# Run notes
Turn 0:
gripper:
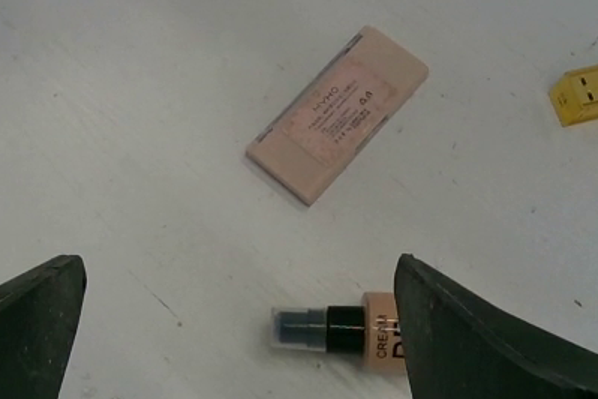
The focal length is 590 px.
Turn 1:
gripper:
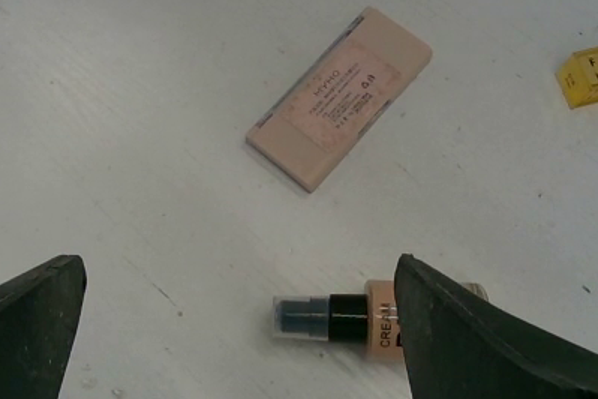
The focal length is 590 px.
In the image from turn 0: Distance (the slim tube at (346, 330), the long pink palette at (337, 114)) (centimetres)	11.9
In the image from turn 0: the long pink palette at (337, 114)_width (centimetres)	4.6
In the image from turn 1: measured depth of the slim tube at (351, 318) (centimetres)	26.2
